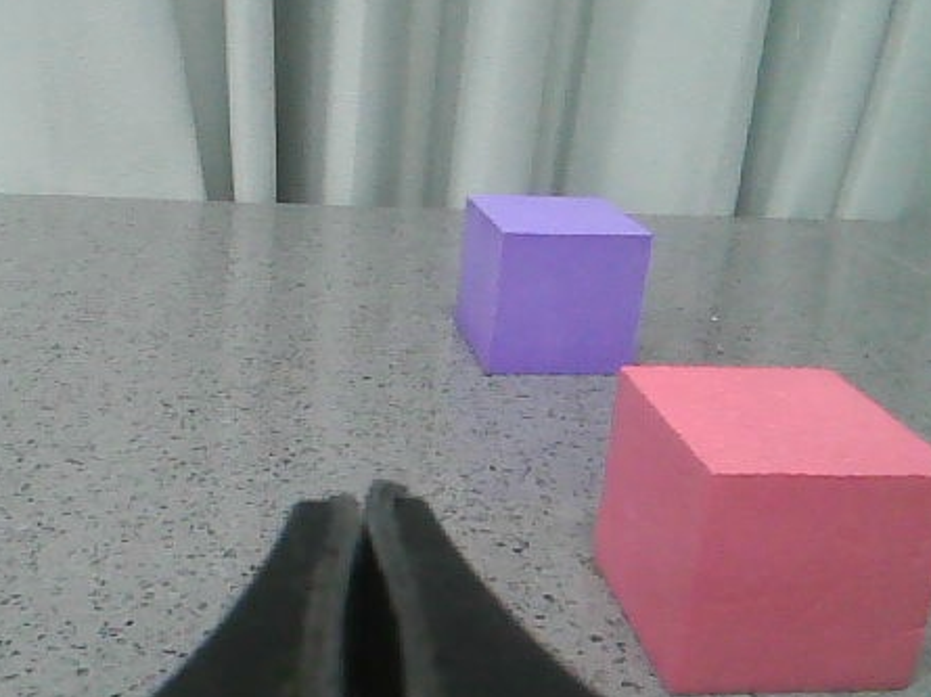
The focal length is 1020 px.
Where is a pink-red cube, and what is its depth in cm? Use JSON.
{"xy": [777, 520], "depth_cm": 22.6}
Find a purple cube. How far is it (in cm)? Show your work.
Pixel: (553, 275)
Edge pixels: (462, 282), (644, 290)
Apparent span = √((644 - 462)² + (290 - 282)²) = 182 px
Physical span ≈ 7.7 cm
Distance from the camera = focal length × physical span / apparent span = 1020 × 7.7 / 182 = 43.2 cm
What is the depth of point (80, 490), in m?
0.312
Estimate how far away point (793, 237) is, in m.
0.642
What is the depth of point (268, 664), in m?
0.080
